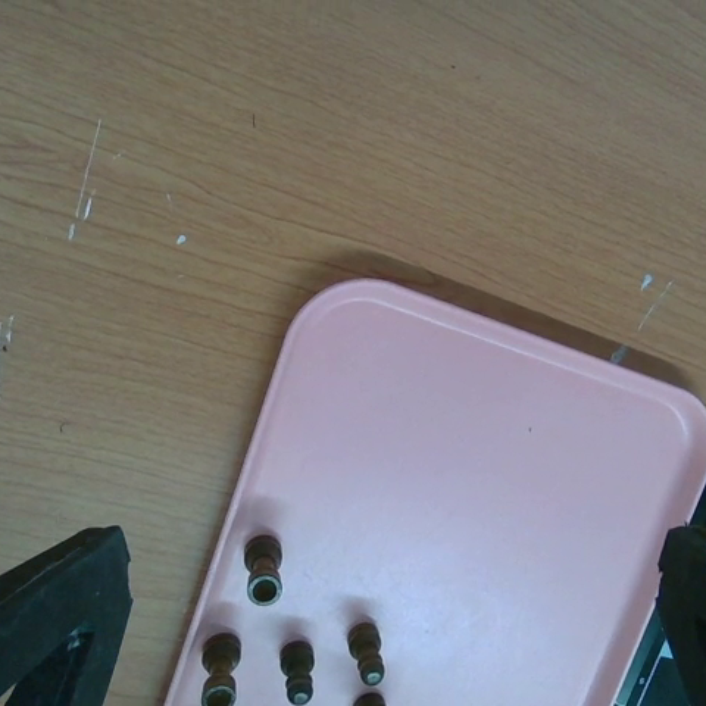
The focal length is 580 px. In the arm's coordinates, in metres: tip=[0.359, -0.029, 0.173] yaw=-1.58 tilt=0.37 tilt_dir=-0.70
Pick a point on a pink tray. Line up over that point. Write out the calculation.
Pink tray: at (469, 484)
Spot straight below the gripper: (307, 382)
Error right in the image ≈ 0.074 m
Error up in the image ≈ -0.052 m
Image right, in the arm's axes = (cos(yaw), sin(yaw)) = (cos(-1.58), sin(-1.58)) = (-0.009, -1.000)
Image up, in the arm's axes = (-sin(yaw), cos(yaw)) = (1.000, -0.009)
Move = error right × image right + error up × image up = 0.074 × (-0.009, -1.000) + (-0.052) × (1.000, -0.009) = (-0.053, -0.074) m
Goal = tip + move = (0.359, -0.029) + (-0.053, -0.074) = (0.306, -0.103) m
Length of the move = √((-0.053)² + (-0.074)²) = 0.091 m
Lined up to begin with (within 0.02 m)? 0.091 ≥ 0.02, so no
